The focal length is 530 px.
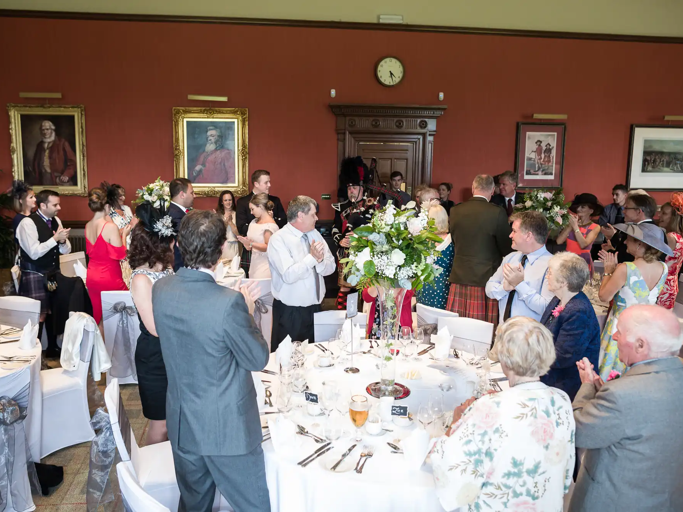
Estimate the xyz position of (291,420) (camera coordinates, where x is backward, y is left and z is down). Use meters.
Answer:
(-2.51, 0.23, 0.77)

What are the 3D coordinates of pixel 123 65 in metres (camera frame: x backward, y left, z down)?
(-8.40, 3.46, -3.02)

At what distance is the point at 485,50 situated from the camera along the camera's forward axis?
9025 mm

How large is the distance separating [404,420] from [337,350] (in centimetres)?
91

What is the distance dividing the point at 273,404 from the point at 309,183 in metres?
6.62

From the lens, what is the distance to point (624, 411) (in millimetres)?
1968

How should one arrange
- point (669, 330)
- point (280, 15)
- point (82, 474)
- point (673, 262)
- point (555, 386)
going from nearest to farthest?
point (669, 330) < point (555, 386) < point (82, 474) < point (673, 262) < point (280, 15)

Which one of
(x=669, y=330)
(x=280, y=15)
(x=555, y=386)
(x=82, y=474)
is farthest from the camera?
(x=280, y=15)

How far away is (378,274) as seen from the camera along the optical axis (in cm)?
292

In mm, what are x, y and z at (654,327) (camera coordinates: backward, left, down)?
(-2022, -1172, 266)

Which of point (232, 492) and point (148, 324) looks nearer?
point (232, 492)

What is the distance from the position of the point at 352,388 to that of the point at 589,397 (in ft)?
3.87

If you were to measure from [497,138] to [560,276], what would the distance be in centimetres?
684

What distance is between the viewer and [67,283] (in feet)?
17.8

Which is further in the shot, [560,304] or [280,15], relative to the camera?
[280,15]

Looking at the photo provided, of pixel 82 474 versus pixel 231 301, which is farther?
pixel 82 474

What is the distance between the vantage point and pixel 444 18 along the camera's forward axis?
8.91 metres

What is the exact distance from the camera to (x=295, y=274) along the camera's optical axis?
13.5ft

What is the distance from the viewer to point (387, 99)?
29.1 ft

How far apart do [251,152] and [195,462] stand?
708cm

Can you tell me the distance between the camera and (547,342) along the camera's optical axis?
2.02 meters

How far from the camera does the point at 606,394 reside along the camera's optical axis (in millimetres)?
2023

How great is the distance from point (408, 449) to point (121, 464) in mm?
1104
